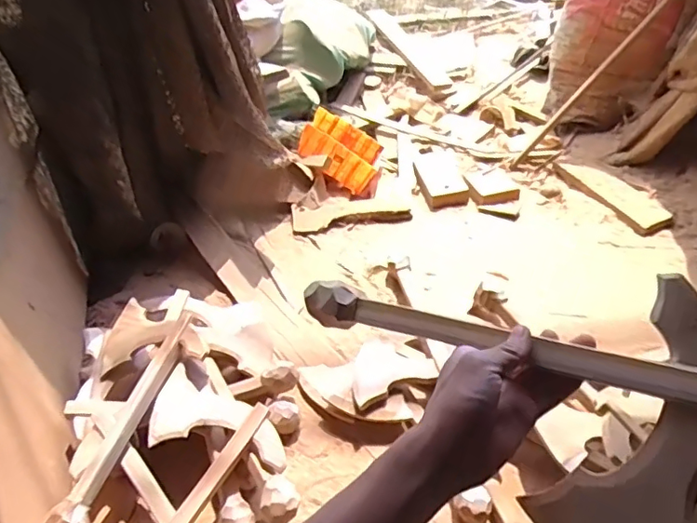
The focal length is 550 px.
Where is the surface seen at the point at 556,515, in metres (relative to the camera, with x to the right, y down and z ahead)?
(0.156, 0.191, 0.413)

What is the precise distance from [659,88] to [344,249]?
3.167 feet

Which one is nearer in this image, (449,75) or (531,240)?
(531,240)

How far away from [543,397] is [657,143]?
3.933ft

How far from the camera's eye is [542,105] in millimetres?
1790

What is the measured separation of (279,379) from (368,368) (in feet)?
0.512

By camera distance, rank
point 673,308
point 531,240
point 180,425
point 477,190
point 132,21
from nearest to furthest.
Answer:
point 673,308
point 180,425
point 132,21
point 531,240
point 477,190

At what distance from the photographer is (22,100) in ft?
3.618

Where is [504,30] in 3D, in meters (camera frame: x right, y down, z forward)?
(0.616, -0.912, 2.163)

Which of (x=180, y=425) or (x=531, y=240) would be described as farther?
(x=531, y=240)

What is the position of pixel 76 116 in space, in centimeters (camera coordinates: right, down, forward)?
(-57.7, -30.7, 116.3)

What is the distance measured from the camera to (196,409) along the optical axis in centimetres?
91.2

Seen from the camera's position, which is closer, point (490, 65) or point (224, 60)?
point (224, 60)

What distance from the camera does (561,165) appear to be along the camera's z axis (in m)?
1.466

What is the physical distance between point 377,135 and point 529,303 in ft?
2.505

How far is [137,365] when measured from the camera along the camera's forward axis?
95.9cm

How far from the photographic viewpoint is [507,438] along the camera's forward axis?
1.359 feet

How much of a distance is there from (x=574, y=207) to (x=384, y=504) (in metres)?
1.163

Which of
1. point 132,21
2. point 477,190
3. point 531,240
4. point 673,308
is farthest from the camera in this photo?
point 477,190

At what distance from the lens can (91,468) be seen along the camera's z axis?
2.610ft

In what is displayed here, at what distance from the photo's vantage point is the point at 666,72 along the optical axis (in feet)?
4.685

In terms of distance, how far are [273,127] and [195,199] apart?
0.326m

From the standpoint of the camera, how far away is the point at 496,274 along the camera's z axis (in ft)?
4.047
